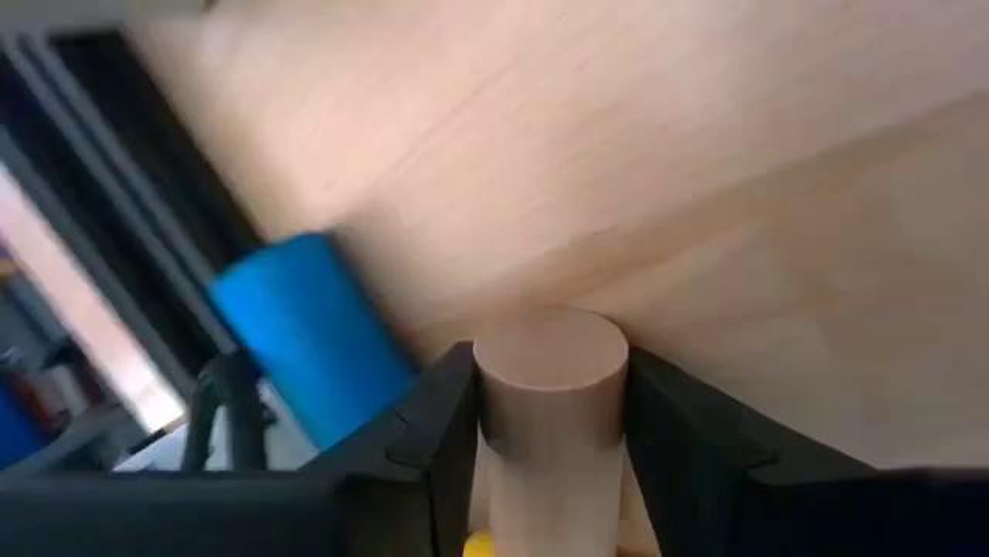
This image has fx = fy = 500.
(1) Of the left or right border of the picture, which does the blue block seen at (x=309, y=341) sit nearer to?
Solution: Left.
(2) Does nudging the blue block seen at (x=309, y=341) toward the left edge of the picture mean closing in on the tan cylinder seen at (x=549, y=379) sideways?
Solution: No.
